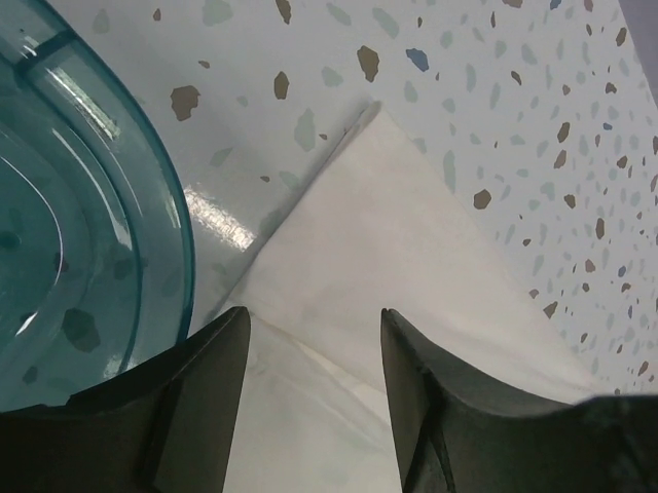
Question: What is the distance between the camera and the cloth at [380, 267]? Tell me briefly.
Answer: 10.0 inches or so.

Question: Give me the range from the camera to the spot at pixel [509, 390]. Tell me briefly.
Answer: Maybe 3.0 inches.

Question: Which one is more distant from the lens: the spot at pixel [390, 462] or the spot at pixel [326, 269]? Answer in a sentence.
Answer: It's the spot at pixel [390, 462].

Question: How far away does the spot at pixel [348, 116] sit from the point where this was shot? Tell me briefly.
Answer: Roughly 9.0 inches from the viewpoint.

Question: How distant is the spot at pixel [351, 354] from the cloth at [380, 267]? Tell me briefly.
Answer: Around 2.3 inches, point to point.

